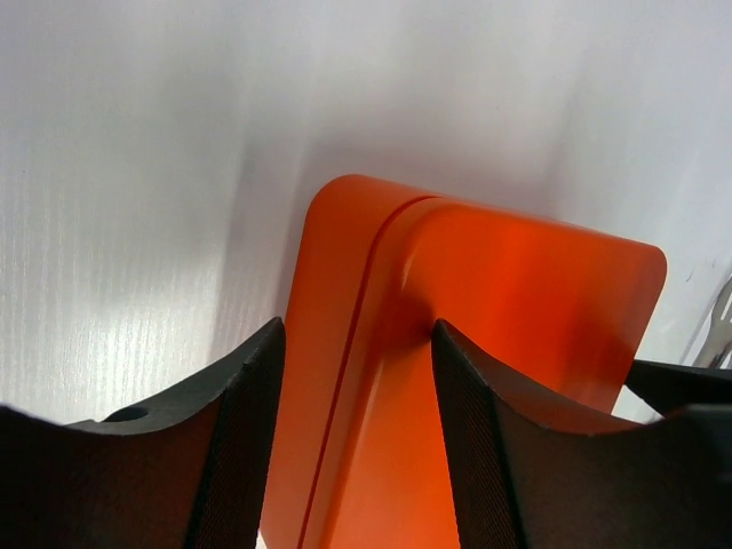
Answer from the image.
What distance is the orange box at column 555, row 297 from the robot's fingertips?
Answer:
About 8.7 centimetres
